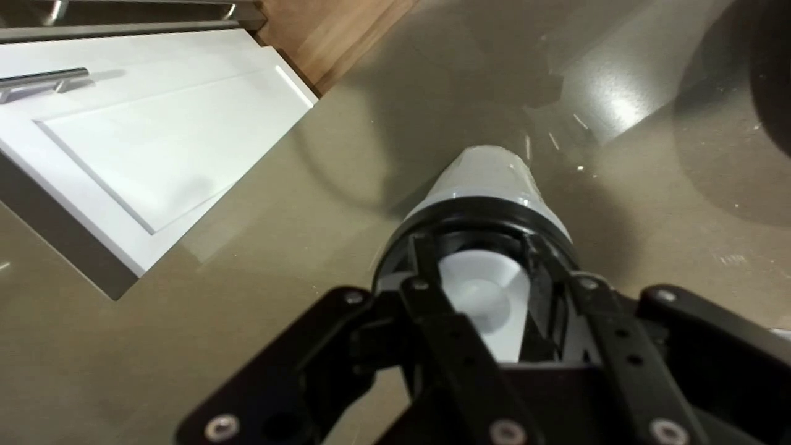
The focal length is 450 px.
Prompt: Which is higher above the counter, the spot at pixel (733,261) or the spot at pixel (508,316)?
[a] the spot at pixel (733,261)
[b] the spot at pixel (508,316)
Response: b

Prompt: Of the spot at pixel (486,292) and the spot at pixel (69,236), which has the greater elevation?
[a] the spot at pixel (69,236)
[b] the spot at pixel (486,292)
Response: b

